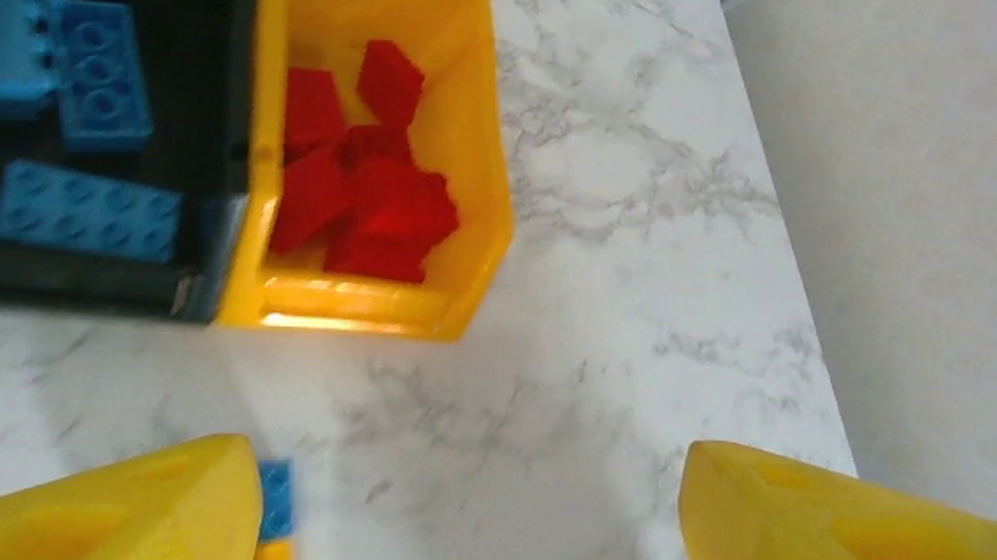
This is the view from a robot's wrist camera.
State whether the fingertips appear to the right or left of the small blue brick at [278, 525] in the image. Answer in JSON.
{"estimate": "right"}
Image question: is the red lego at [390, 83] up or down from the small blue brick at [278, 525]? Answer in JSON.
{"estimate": "up"}
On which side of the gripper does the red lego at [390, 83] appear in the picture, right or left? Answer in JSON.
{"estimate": "left"}
